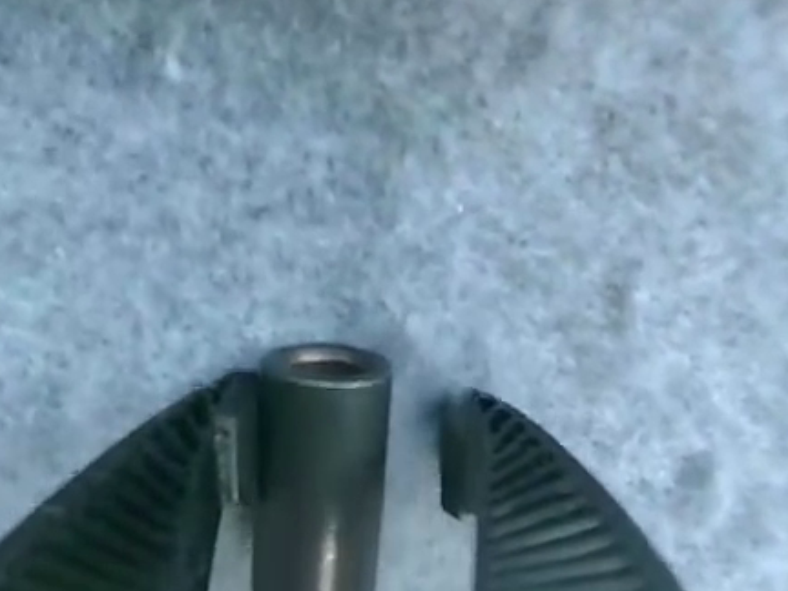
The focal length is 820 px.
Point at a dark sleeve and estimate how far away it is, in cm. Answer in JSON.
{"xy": [320, 480], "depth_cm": 10.6}
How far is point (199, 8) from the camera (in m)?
0.11
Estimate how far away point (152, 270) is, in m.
0.12
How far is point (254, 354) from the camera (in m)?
0.12
